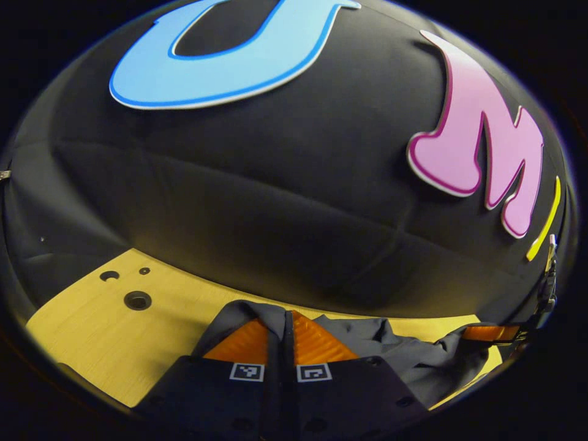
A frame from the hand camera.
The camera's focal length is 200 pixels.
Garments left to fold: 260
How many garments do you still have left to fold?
I have 260 garments left to fold.
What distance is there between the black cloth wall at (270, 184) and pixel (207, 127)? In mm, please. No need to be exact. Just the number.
96
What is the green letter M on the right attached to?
The M is pink, not green; it's on the black backdrop.
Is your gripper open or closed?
My gripper looks nearly closed, with its two fingers close together.
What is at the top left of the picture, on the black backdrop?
A light blue rounded letter.
